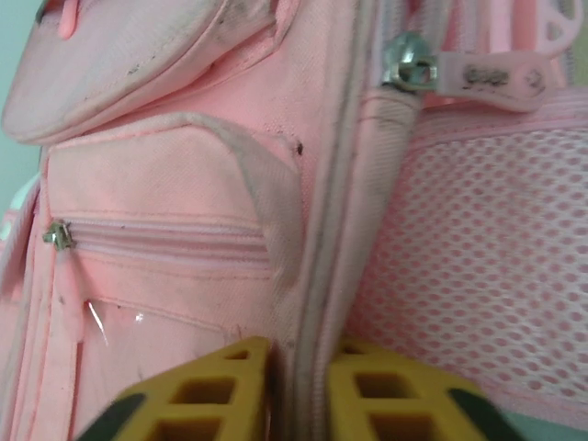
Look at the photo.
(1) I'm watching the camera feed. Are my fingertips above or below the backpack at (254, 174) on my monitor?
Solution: below
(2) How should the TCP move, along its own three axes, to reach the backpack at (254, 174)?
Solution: left by 11 mm, up by 44 mm, forward by 13 mm
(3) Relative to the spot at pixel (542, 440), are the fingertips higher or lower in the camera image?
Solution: higher
